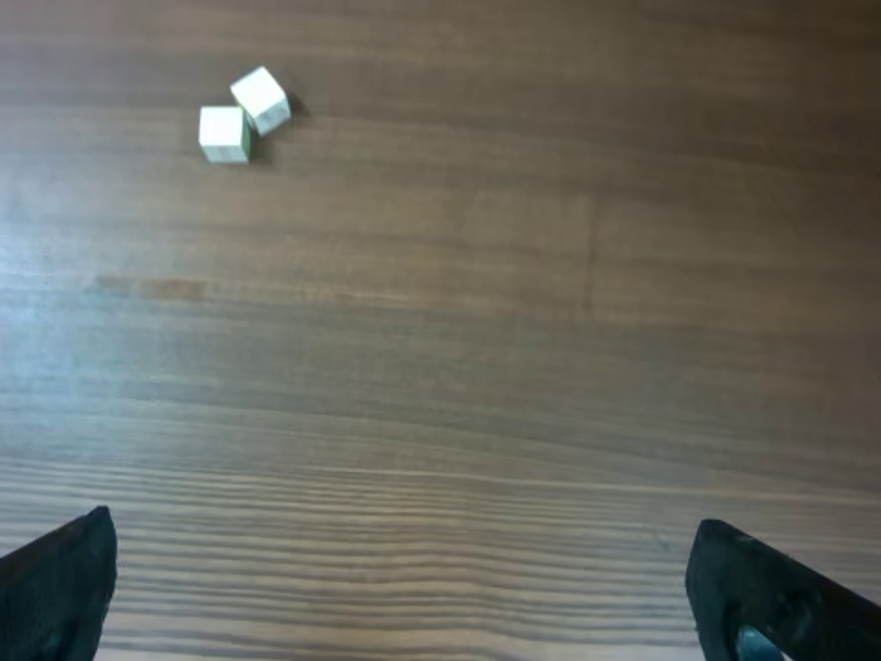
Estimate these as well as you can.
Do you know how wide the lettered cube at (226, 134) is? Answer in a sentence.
Width-wise, the lettered cube at (226, 134) comes in at 0.037 meters.

